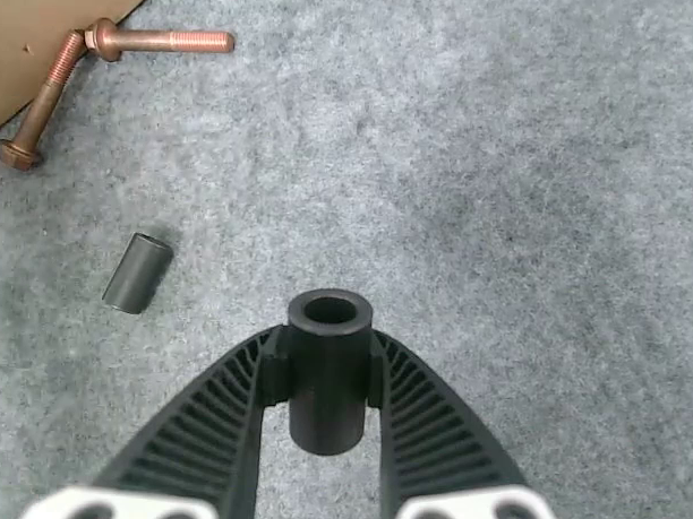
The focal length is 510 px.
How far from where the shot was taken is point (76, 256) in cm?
26.0

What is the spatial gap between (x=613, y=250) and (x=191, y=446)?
6.66 inches

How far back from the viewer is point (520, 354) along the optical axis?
0.649ft

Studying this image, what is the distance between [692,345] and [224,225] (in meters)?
0.196

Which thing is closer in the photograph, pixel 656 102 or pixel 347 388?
pixel 347 388

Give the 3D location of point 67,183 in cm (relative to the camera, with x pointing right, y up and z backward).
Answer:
(-14.3, 3.9, -26.7)

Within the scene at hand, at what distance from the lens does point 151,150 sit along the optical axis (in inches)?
10.04

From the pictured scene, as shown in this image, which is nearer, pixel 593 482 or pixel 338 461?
pixel 593 482

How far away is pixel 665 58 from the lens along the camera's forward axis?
19.7 cm

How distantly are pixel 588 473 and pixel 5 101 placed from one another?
0.317 metres

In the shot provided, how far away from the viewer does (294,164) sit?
0.234 meters

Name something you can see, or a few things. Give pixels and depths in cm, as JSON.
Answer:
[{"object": "black sleeve", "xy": [326, 408], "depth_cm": 12.3}]

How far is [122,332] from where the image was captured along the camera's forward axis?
248 mm

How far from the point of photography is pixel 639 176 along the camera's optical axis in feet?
0.637

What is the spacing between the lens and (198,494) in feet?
0.263

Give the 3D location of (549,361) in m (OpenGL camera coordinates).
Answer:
(0.078, -0.039, -0.195)

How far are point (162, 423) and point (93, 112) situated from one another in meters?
0.227
